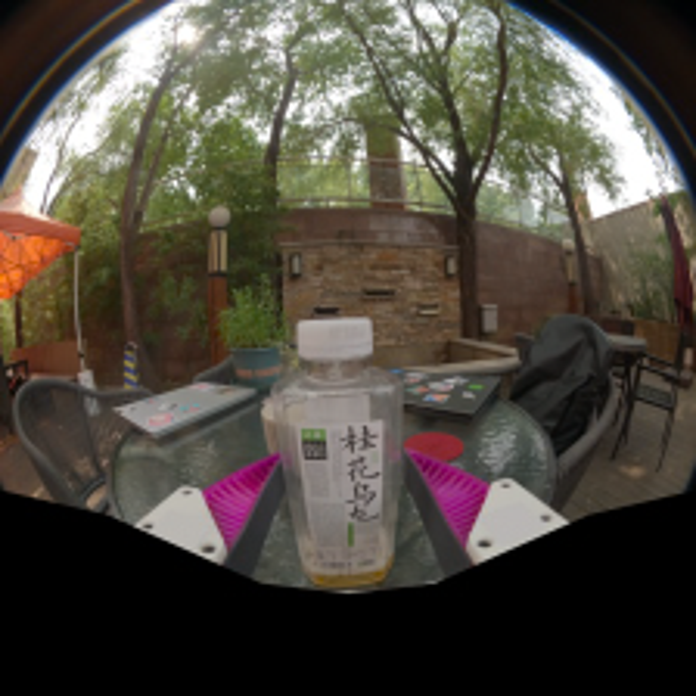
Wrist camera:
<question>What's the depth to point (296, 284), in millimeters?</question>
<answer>The range from the camera to point (296, 284) is 3338mm.</answer>
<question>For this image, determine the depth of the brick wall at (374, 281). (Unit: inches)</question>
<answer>In this image, the depth of the brick wall at (374, 281) is roughly 136.3in.</answer>
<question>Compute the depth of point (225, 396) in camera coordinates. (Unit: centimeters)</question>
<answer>Looking through the camera, point (225, 396) is about 57.8cm away.</answer>
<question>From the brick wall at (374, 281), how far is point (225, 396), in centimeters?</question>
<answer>A straight line from the brick wall at (374, 281) to point (225, 396) would be 310.1cm long.</answer>
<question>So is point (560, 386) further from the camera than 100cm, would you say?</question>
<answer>no</answer>
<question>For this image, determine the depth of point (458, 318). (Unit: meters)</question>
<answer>The camera sees point (458, 318) at a depth of 3.695m.</answer>
